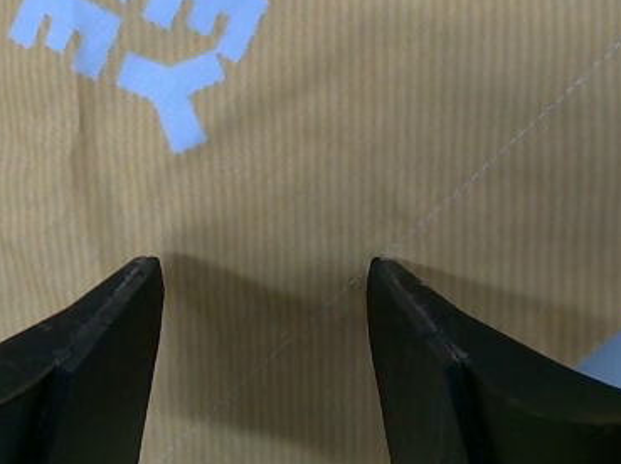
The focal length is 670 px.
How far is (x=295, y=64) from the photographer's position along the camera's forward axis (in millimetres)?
143

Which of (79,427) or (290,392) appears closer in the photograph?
(79,427)

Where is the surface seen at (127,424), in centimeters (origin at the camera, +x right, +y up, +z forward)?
(-3.3, -3.4, 11.8)

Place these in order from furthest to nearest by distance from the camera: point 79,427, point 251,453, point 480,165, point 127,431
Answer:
point 251,453
point 480,165
point 127,431
point 79,427

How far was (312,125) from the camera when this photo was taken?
0.476 ft

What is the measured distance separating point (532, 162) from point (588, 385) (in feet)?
0.228

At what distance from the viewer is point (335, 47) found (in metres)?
0.142

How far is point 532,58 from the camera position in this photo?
136 mm

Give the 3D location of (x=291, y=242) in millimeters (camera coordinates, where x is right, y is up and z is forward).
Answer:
(-4, -2, 151)

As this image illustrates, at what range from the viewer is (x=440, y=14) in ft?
0.450

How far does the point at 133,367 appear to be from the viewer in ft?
0.399

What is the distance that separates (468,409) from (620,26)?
9.3 centimetres

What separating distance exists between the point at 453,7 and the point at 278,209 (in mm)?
57

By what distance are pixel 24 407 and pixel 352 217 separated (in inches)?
3.55

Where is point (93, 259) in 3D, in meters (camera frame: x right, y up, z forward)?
(-0.053, -0.007, 0.159)

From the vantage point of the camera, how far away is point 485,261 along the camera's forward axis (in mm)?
146

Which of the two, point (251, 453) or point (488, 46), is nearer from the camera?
point (488, 46)

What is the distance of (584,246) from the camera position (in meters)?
0.142

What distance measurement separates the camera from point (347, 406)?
6.17 inches

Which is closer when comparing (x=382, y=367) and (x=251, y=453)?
(x=382, y=367)

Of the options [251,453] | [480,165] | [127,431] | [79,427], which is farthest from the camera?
[251,453]

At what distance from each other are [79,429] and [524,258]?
96 millimetres

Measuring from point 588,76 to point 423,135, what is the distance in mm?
35
